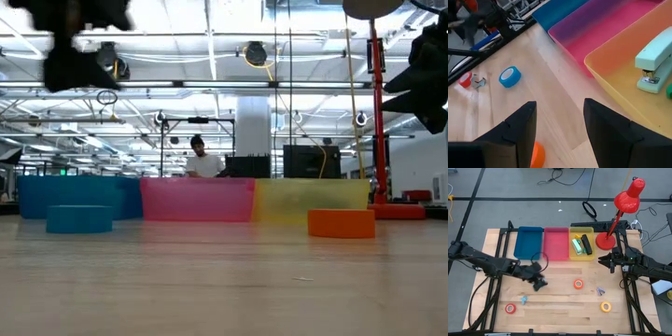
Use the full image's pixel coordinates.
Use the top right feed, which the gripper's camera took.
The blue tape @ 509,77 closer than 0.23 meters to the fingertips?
No.
